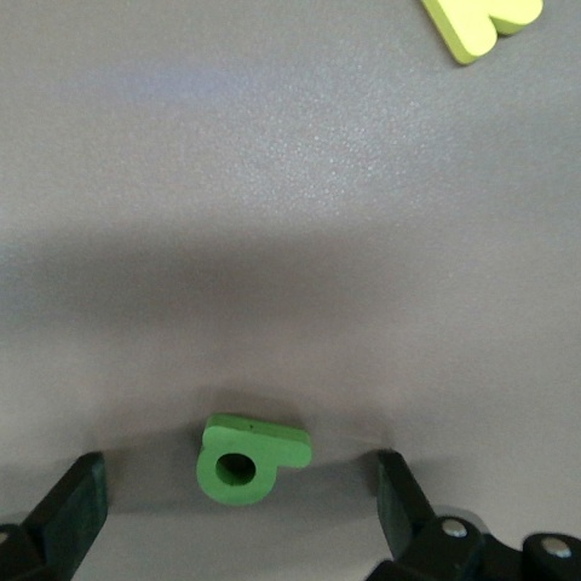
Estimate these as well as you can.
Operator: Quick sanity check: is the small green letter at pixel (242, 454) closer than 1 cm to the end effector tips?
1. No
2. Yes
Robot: 1. No
